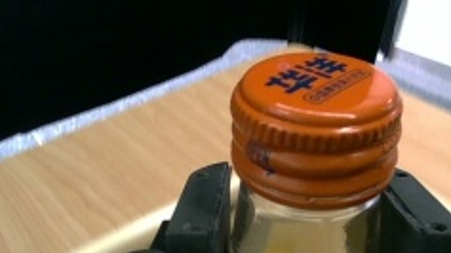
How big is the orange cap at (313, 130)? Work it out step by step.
Real span ~ 3.0 cm
Endpoints: (233, 130), (400, 130)
Span in the image = 400 - 233 = 167 px
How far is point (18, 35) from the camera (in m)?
1.02
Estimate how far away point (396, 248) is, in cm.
8.3
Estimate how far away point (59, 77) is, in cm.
113.9
